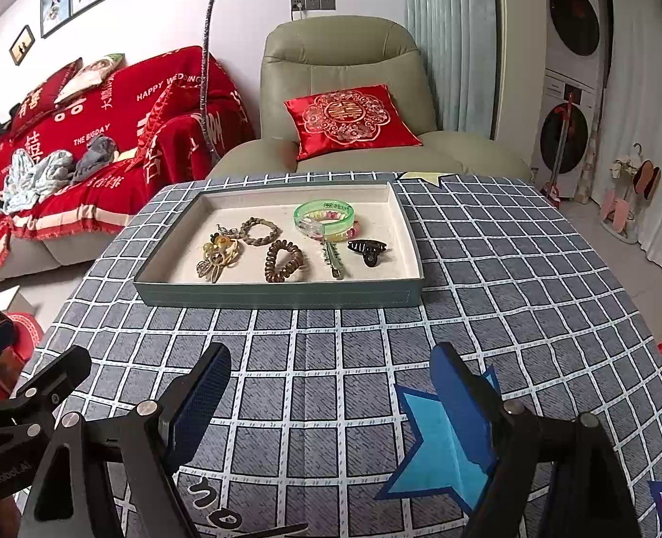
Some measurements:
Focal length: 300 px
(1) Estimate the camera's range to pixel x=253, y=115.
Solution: 155.5 centimeters from the camera.
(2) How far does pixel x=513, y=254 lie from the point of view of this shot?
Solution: That's 32.3 centimeters.
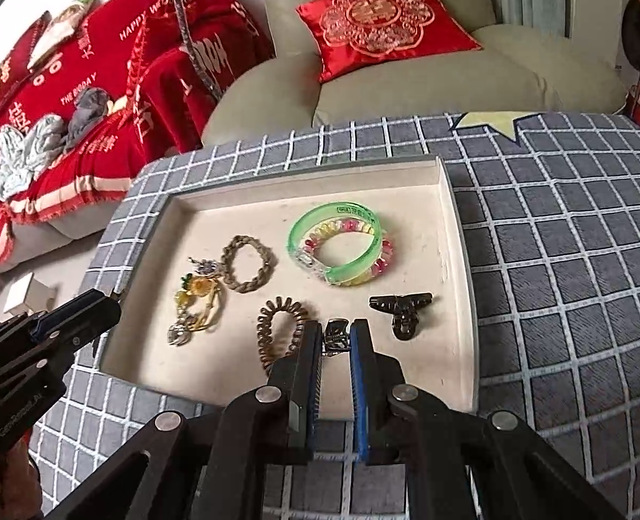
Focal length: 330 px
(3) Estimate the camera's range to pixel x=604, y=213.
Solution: 21.6 centimeters from the camera.
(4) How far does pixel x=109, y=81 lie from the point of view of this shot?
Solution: That's 114.8 centimeters.
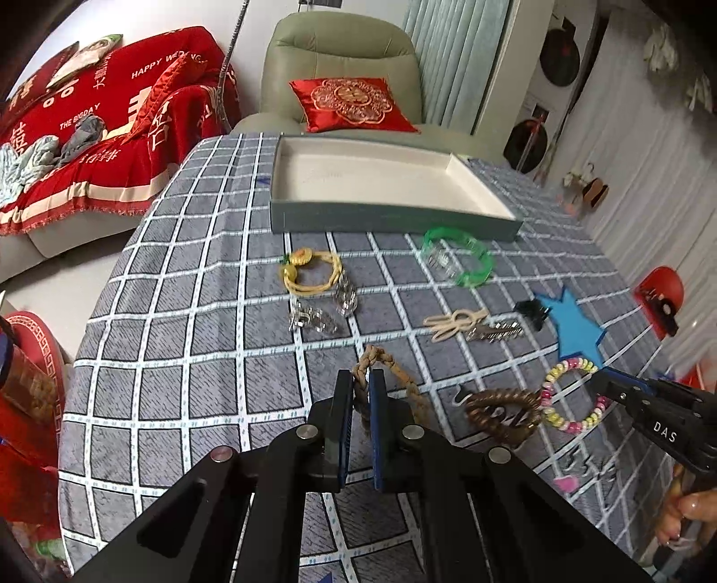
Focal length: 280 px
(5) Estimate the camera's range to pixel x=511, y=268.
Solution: 27.7 centimeters from the camera.
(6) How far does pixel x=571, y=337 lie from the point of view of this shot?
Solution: That's 22.7 centimeters.
